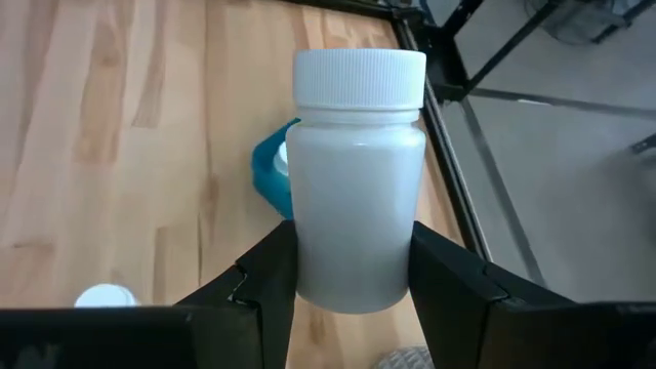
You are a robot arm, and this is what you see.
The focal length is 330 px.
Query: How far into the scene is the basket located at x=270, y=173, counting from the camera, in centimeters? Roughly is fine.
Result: 37 cm or so.
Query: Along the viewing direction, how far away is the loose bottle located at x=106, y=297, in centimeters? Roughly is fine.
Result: I'd say 26 cm.
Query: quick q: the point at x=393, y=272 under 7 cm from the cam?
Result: no
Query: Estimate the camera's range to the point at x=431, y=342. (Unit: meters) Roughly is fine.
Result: About 0.09 m from the camera.
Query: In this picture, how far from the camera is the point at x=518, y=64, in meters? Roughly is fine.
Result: 2.43 m, roughly.
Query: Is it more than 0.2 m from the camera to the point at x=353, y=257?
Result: no
